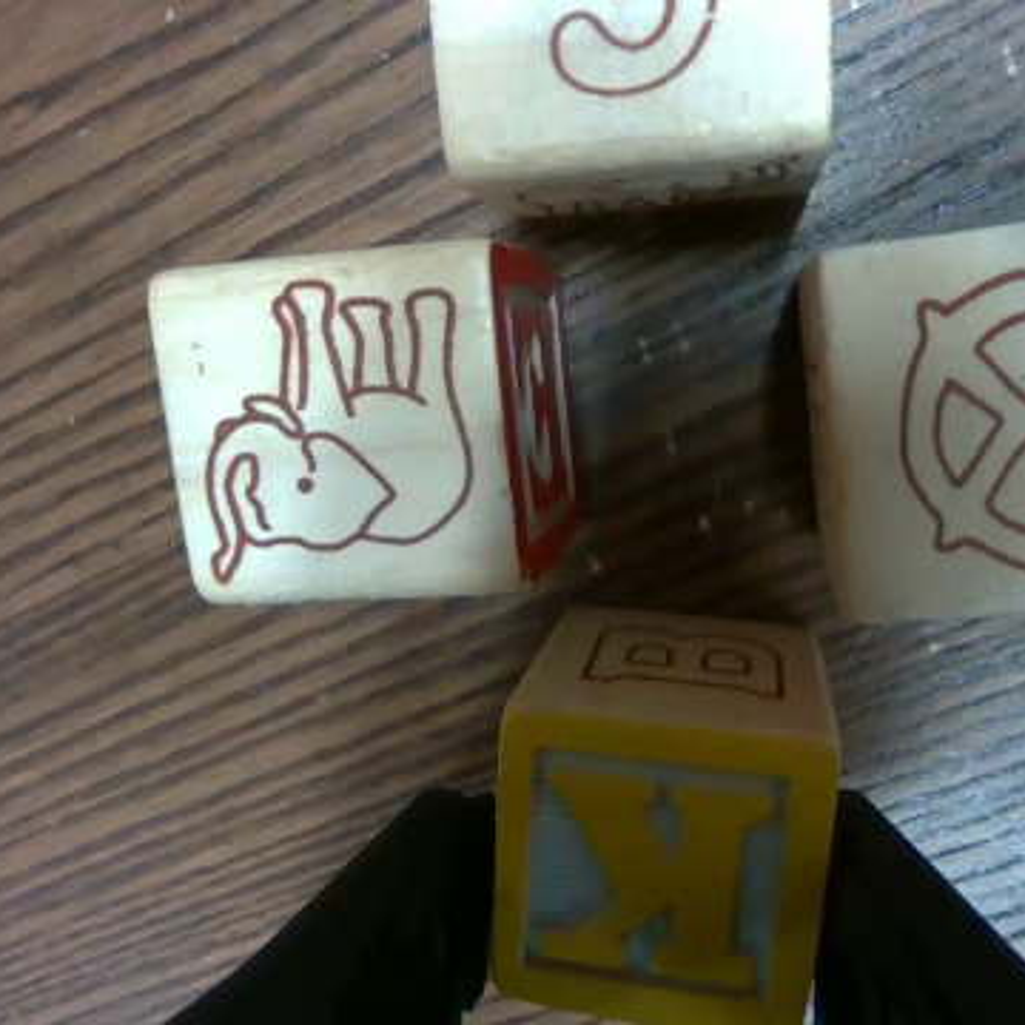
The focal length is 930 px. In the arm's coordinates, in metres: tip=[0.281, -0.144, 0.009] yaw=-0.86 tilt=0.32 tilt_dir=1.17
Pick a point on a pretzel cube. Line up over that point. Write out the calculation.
Pretzel cube: at (1020, 414)
Spot straight below the gripper: (615, 843)
Error right in the picture ≈ 0.033 m
Error up in the picture ≈ 0.046 m
Picture right, in the arm's axes = (cos(yaw), sin(yaw)) = (cos(-0.86), sin(-0.86)) = (0.652, -0.758)
Picture up, in the arm's axes = (-sin(yaw), cos(yaw)) = (0.758, 0.652)
Move = error right × picture right + error up × picture up = 0.033 × (0.652, -0.758) + 0.046 × (0.758, 0.652) = (0.056, 0.005) m
New position = tip + move = (0.281, -0.144) + (0.056, 0.005) = (0.337, -0.139) m
Length of the move = √(0.056² + 0.005²) = 0.056 m
Lined up already (within 0.02 m)? 0.056 ≥ 0.02, so no
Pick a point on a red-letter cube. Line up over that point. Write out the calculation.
Red-letter cube: at (622, 83)
Spot straight below the gripper: (615, 843)
Error right in the picture ≈ 0.002 m
Error up in the picture ≈ 0.070 m
Picture right, in the arm's axes = (cos(yaw), sin(yaw)) = (cos(-0.86), sin(-0.86)) = (0.652, -0.758)
Picture up, in the arm's axes = (-sin(yaw), cos(yaw)) = (0.758, 0.652)
Move = error right × picture right + error up × picture up = 0.002 × (0.652, -0.758) + 0.070 × (0.758, 0.652) = (0.054, 0.044) m
New position = tip + move = (0.281, -0.144) + (0.054, 0.044) = (0.335, -0.100) m
Length of the move = √(0.054² + 0.044²) = 0.070 m
Lined up already (within 0.02 m)? 0.070 ≥ 0.02, so no
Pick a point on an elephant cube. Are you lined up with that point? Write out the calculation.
Elephant cube: at (351, 428)
Spot straight below the gripper: (615, 843)
Error right in the picture ≈ -0.020 m
Error up in the picture ≈ 0.044 m
Picture right, in the arm's axes = (cos(yaw), sin(yaw)) = (cos(-0.86), sin(-0.86)) = (0.652, -0.758)
Picture up, in the arm's axes = (-sin(yaw), cos(yaw)) = (0.758, 0.652)
Move = error right × picture right + error up × picture up = -0.020 × (0.652, -0.758) + 0.044 × (0.758, 0.652) = (0.020, 0.044) m
New position = tip + move = (0.281, -0.144) + (0.020, 0.044) = (0.301, -0.100) m
Length of the move = √(0.020² + 0.044²) = 0.048 m
Lined up (within 0.02 m)? 0.048 ≥ 0.02, so no
